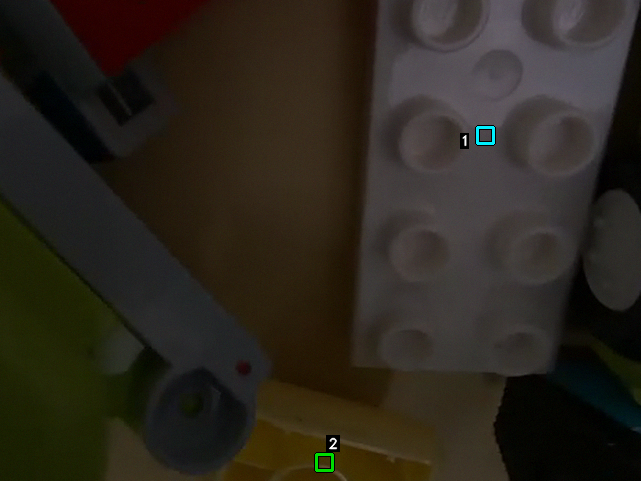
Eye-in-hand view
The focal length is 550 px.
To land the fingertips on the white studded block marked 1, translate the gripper 3cm to the right, 5cm up and 0cm forward.
